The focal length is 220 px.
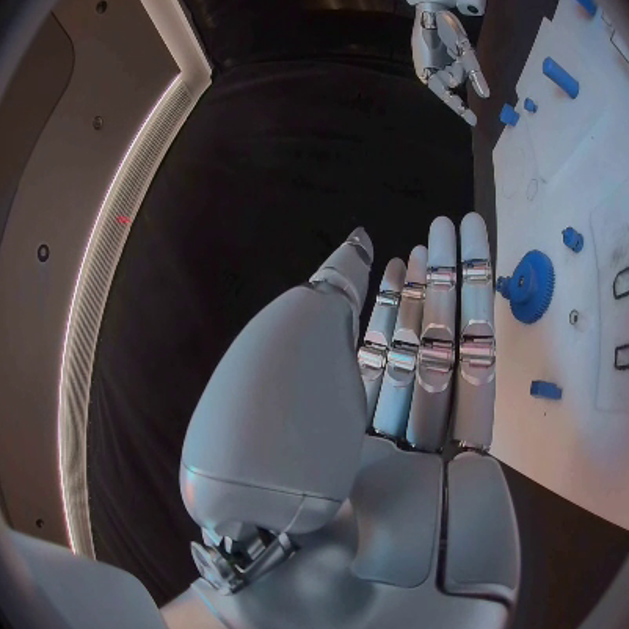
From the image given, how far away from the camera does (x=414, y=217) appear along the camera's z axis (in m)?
0.575

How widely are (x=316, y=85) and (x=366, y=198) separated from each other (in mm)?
735

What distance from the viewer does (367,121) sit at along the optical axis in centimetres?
70.9

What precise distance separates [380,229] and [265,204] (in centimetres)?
43.2

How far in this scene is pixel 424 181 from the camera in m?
0.591

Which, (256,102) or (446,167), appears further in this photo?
(256,102)

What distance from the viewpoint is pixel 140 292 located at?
930 millimetres

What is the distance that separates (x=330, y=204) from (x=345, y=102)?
1.630 feet

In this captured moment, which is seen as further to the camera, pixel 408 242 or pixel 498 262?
pixel 408 242

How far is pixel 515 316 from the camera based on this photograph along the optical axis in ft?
0.533

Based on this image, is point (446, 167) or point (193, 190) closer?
point (446, 167)

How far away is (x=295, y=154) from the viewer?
0.777m

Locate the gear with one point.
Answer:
[527, 284]

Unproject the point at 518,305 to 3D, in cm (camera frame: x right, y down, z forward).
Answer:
(21.2, -0.6, 15.9)

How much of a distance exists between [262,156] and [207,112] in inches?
37.83

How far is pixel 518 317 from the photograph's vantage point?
0.158 metres

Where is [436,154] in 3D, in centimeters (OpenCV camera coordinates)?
(43.0, -45.9, 59.7)

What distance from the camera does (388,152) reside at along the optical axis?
2.125 feet
